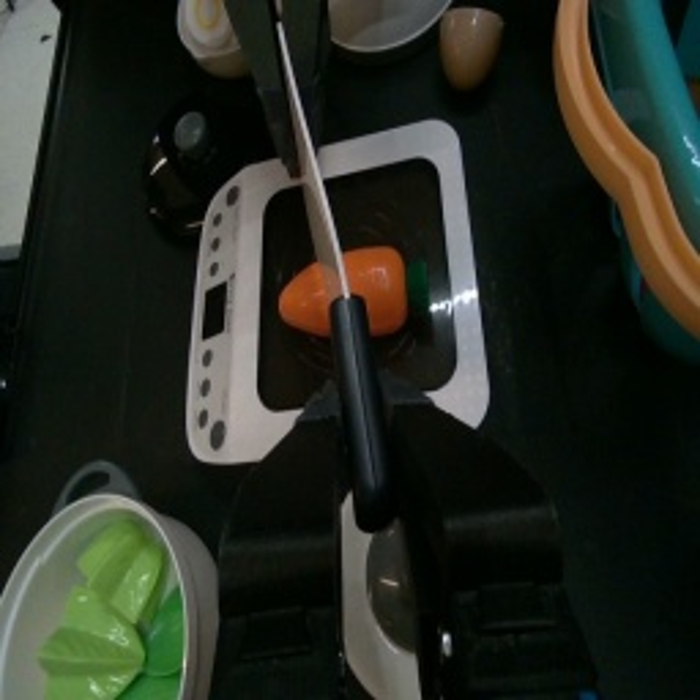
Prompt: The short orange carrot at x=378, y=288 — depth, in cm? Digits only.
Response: 22.5

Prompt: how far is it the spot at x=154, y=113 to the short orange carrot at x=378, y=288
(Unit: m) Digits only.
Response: 0.313

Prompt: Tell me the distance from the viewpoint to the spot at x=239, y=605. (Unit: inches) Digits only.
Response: 2.8

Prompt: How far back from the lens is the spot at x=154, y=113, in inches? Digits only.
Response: 16.2

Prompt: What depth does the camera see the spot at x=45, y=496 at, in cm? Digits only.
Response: 31.2

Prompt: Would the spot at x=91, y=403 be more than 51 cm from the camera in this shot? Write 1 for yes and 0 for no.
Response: 0

